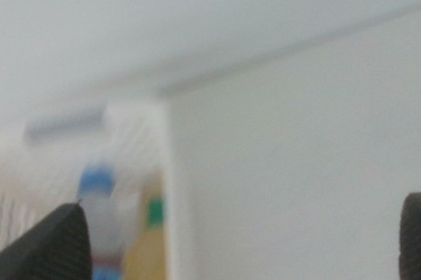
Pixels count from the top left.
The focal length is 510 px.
**The gripper needs to line up with the blue cap near (96,179); what side-to-side move does that take in centimeters?**
Left by 14.4 cm.

**distance from camera to the blue cap near (96,179) in centimeters?**
54.0 cm.

